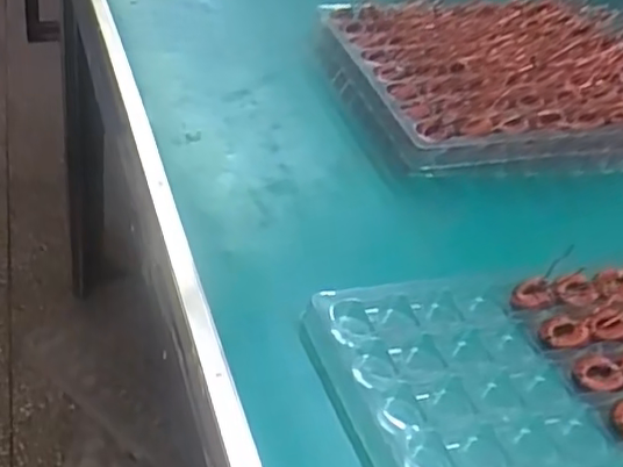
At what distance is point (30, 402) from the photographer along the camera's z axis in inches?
46.64

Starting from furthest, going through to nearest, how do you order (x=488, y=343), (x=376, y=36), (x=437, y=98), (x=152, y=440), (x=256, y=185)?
(x=152, y=440) → (x=376, y=36) → (x=437, y=98) → (x=256, y=185) → (x=488, y=343)

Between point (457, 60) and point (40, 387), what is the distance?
91.3cm

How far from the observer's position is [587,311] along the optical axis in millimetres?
518

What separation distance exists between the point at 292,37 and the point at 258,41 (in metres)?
0.049

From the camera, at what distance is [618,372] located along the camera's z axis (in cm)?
48.6

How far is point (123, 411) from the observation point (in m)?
0.945

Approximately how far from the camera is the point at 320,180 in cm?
60.3

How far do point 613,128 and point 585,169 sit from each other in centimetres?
4.1

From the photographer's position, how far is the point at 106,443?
0.937 metres

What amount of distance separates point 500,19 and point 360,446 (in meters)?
0.563

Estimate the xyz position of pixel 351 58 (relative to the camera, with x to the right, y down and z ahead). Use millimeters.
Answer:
(35, -180, 747)

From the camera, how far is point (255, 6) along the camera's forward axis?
874 mm

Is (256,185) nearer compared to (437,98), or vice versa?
(256,185)

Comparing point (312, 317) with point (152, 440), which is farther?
point (152, 440)

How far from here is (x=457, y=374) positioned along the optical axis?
0.448 metres

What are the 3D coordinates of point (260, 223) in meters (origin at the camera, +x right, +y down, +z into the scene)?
(-0.043, -0.007, 0.552)

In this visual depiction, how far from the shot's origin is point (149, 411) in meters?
0.938

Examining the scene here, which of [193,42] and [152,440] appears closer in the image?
[193,42]

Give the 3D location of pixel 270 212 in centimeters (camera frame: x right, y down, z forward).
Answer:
(-3.6, -1.7, 56.6)

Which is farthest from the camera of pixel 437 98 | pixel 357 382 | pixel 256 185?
pixel 437 98

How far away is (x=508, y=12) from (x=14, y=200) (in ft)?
3.846

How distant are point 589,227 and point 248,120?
0.313 m
